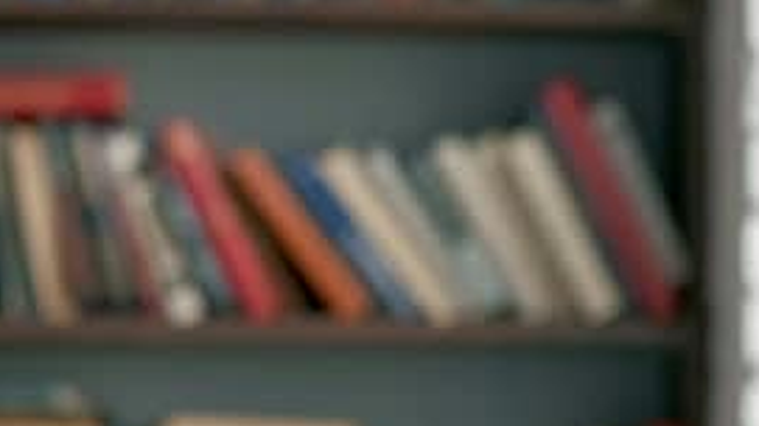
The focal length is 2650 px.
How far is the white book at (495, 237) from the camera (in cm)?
339.8
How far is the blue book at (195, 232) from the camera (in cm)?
334.6
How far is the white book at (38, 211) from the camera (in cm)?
331.8
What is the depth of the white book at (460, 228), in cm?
339.5
